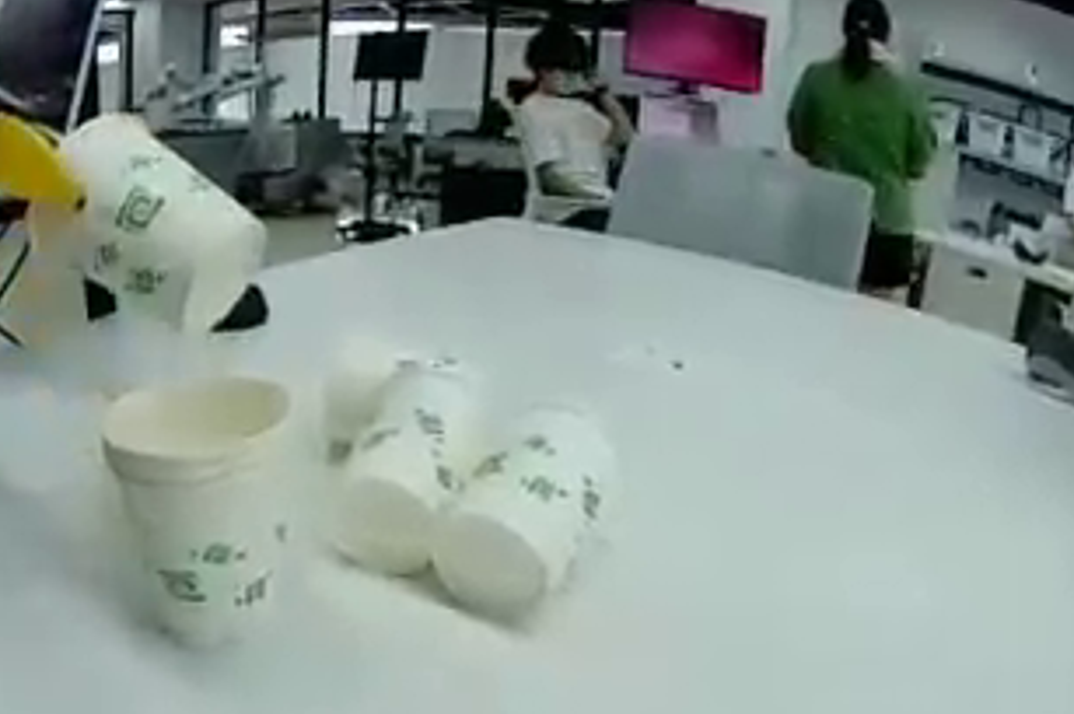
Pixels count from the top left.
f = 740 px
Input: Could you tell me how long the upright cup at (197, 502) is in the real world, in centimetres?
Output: Roughly 10.6cm.
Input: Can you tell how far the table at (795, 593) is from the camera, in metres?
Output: That's 0.330m.
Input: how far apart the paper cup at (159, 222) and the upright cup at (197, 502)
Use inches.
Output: Roughly 4.2in in a straight line.
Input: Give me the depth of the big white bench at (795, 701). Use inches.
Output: Around 10.4in.
